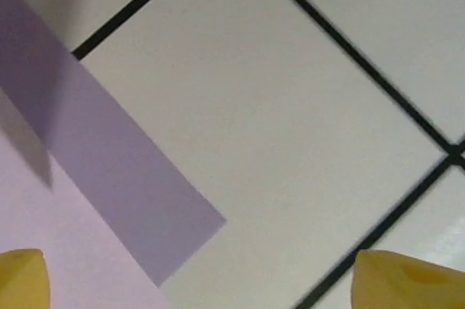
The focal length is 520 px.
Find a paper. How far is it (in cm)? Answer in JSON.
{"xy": [148, 202], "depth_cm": 15.2}
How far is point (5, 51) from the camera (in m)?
0.160
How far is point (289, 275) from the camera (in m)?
0.148
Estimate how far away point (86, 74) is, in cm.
15.9
